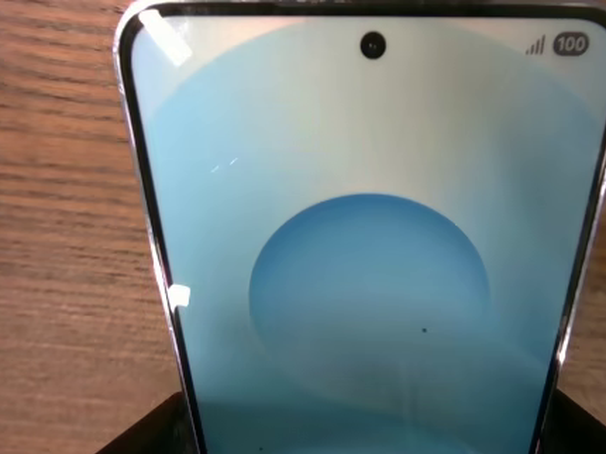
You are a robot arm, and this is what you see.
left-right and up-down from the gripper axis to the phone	0.2cm to the right / 5.7cm up
